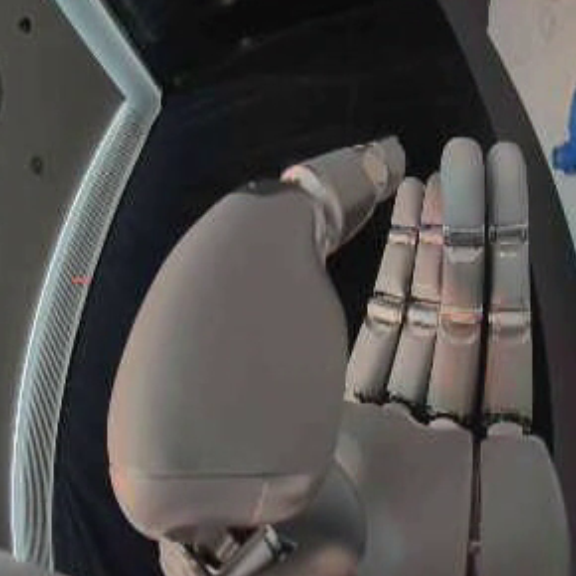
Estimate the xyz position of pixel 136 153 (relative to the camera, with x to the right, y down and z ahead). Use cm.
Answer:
(-88.5, -57.4, 133.2)

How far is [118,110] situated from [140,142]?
7.90 inches

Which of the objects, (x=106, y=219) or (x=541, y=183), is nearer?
(x=541, y=183)

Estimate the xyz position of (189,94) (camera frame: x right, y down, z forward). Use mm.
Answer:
(-547, -794, 1228)

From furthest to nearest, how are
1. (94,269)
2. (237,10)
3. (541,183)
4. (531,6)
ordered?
(94,269), (237,10), (541,183), (531,6)

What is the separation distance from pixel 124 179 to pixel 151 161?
9.42 inches

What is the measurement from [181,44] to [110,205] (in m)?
0.784

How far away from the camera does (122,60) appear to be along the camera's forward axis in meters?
1.155

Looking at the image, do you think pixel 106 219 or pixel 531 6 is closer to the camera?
pixel 531 6

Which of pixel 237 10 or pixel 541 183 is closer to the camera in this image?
pixel 541 183

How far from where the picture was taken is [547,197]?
0.601 ft

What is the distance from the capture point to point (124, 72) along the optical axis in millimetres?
1183

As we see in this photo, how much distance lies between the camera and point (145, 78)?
1276 millimetres

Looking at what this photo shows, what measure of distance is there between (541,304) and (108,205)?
5.554 feet

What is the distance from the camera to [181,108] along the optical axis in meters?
1.218

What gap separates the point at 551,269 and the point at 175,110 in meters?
1.573

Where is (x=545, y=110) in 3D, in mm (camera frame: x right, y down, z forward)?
(239, -128, 151)

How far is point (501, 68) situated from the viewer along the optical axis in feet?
0.767

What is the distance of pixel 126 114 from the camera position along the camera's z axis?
1.251 m

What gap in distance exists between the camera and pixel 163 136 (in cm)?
123.6

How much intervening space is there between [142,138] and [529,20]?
1.692 meters

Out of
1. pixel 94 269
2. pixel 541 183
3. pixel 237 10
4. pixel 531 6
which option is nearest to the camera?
pixel 531 6

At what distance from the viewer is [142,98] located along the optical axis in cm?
129.0
